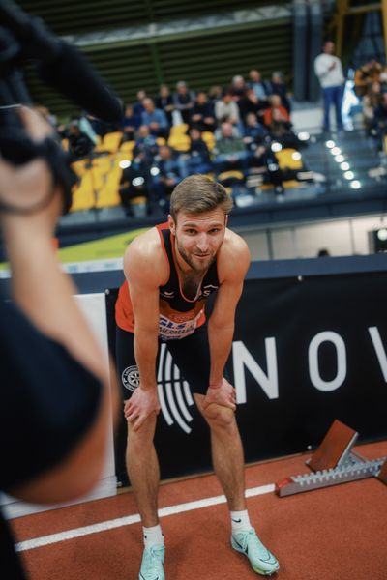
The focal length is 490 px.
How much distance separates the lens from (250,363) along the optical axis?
3326 millimetres

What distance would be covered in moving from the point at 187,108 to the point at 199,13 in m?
5.59

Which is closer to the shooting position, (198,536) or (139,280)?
(139,280)

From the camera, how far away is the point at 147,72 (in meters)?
15.8

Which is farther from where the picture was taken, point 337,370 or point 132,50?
point 132,50

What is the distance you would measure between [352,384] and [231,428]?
4.69ft

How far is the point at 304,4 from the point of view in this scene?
14.4m

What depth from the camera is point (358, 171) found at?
9711mm

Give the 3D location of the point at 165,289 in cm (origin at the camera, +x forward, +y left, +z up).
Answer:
(232, 13, 0)

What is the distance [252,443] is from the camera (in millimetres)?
3383

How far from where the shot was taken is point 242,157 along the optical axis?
9.15m

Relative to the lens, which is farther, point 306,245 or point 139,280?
point 306,245

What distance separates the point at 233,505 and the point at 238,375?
100 cm

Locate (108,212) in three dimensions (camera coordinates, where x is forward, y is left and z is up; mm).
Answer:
(9344, 1604, 1475)

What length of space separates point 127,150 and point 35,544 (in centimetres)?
790

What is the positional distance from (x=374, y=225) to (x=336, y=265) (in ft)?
24.7

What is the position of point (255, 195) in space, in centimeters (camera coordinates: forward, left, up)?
(945, -119, 181)

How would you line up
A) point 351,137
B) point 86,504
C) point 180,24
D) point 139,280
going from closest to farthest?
1. point 139,280
2. point 86,504
3. point 351,137
4. point 180,24

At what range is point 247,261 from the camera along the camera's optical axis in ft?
7.68

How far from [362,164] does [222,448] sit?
28.0 ft

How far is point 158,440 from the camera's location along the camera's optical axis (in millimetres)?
3219

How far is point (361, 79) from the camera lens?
37.0 ft

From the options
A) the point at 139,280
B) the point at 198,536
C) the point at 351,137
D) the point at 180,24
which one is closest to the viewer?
the point at 139,280
